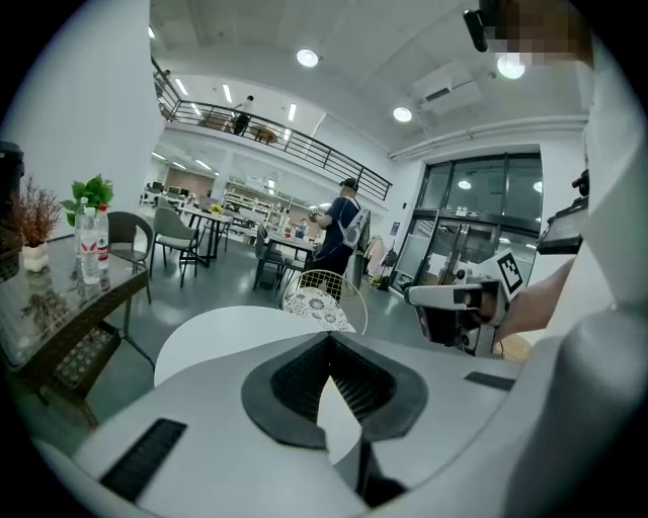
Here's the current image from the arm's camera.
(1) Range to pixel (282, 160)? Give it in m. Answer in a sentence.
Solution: The scene depth at pixel (282, 160) is 3.6 m.
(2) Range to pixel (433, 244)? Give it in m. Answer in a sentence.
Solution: The scene depth at pixel (433, 244) is 3.7 m.
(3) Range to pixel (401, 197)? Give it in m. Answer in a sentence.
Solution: The scene depth at pixel (401, 197) is 4.7 m.
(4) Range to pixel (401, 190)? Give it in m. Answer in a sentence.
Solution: The scene depth at pixel (401, 190) is 4.7 m.
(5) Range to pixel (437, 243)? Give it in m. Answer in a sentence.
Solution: The scene depth at pixel (437, 243) is 3.6 m.
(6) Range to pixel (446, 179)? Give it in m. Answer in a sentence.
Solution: The scene depth at pixel (446, 179) is 3.6 m.
